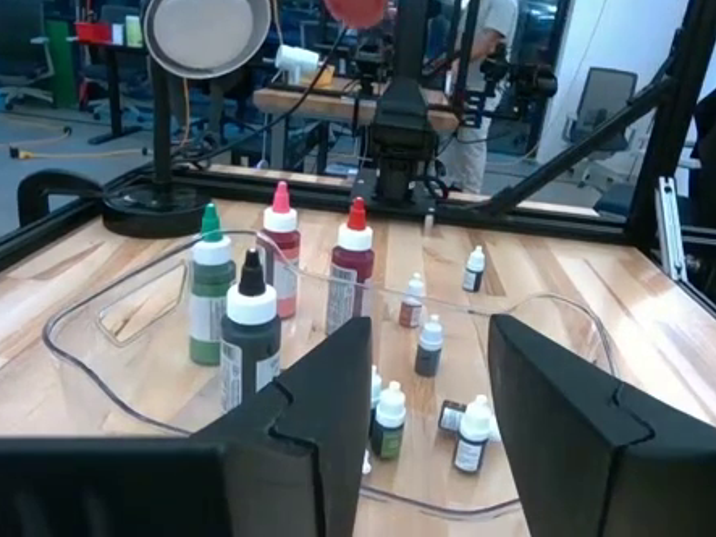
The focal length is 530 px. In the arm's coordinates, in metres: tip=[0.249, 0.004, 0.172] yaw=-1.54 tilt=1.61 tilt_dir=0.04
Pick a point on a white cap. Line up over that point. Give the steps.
White cap: pixel (391, 398)
Where the gripper would land: below the picture
Offset right in the picture ≈ 0.005 m
Offset up in the picture ≈ 0.176 m
Picture right, in the arm's axes = (cos(yaw), sin(yaw)) = (cos(-1.54), sin(-1.54)) = (0.031, -1.000)
Picture up, in the arm's axes = (-sin(yaw), cos(yaw)) = (1.000, 0.031)
Move = offset right × picture right + offset up × picture up = 0.005 × (0.031, -1.000) + 0.176 × (1.000, 0.031) = (0.176, 0.000) m
Goal = tip + move = (0.249, 0.004) + (0.176, 0.000) = (0.425, 0.004) m
Length of the move = √(0.176² + 0.000²) = 0.176 m
Lined up to begin with (within 0.02 m)? 0.176 ≥ 0.02, so no
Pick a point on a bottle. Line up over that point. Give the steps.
Bottle: pixel (251, 332)
Where the gripper would land: below the picture
Offset right in the picture ≈ -0.072 m
Offset up in the picture ≈ 0.138 m
Picture right, in the arm's axes = (cos(yaw), sin(yaw)) = (cos(-1.54), sin(-1.54)) = (0.031, -1.000)
Picture up, in the arm's axes = (-sin(yaw), cos(yaw)) = (1.000, 0.031)
Move = offset right × picture right + offset up × picture up = -0.072 × (0.031, -1.000) + 0.138 × (1.000, 0.031) = (0.136, 0.076) m
Goal = tip + move = (0.249, 0.004) + (0.136, 0.076) = (0.385, 0.080) m
Length of the move = √(0.136² + 0.076²) = 0.156 m
Lined up to begin with (within 0.02 m)? 0.156 ≥ 0.02, so no
